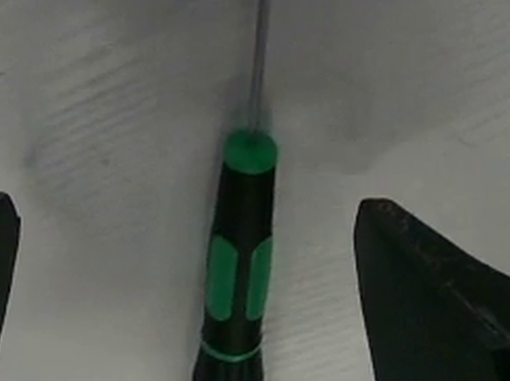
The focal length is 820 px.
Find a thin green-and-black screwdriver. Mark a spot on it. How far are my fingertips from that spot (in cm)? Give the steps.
Where the fingertips would meet: at (184, 214), depth ≈ 14.9 cm
Thin green-and-black screwdriver: at (230, 369), depth ≈ 17.4 cm
Ahead = object depth - fingertip depth = 17.4 - 14.9 = 2.5 cm
Right of the fingertips ≈ 0.9 cm
Down from the fingertips ≈ 3.6 cm
Straight-line distance = √(ahead² + right² + down²) = √(2.5² + 0.9² + 3.6²) = 4.5 cm
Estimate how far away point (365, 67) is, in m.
0.14
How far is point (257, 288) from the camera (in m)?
0.17
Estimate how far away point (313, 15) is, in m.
0.14
